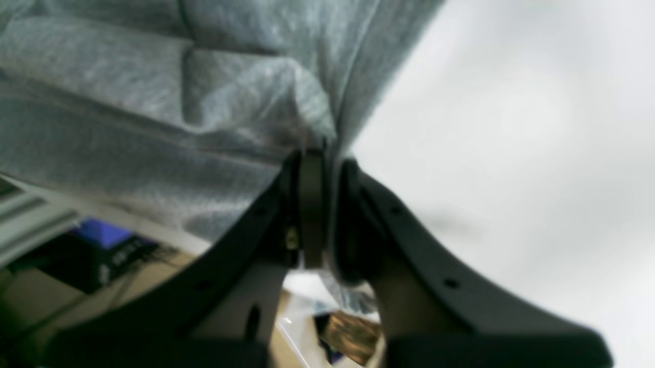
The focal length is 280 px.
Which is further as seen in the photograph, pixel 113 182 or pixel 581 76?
pixel 113 182

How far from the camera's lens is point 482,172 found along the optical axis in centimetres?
11.5

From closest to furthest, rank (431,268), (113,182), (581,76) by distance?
(431,268), (581,76), (113,182)

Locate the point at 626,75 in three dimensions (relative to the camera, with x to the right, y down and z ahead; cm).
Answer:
(10.0, -3.6, 9.2)

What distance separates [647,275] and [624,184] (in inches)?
1.88

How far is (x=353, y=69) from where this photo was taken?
100mm

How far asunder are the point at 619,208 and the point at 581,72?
2.27 inches

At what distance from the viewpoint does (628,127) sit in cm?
9.7

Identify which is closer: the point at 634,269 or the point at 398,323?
the point at 398,323

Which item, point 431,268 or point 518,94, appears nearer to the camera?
point 431,268

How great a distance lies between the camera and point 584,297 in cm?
12.6

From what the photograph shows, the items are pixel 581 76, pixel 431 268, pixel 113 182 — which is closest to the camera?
pixel 431 268

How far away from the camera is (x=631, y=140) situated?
99 mm

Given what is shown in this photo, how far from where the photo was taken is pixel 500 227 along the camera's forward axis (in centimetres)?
12.2

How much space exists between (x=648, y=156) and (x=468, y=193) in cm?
6.1

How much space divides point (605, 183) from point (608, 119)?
0.025m

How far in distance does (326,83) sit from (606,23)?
0.302 feet

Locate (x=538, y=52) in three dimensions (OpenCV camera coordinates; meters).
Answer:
(0.071, -0.045, 0.094)

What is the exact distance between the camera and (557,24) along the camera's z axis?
0.091 meters

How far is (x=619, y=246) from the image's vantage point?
115 mm

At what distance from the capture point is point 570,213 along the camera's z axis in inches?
4.44

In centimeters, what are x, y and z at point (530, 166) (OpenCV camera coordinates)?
(7.9, -0.7, 10.9)

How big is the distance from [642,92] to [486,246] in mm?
77
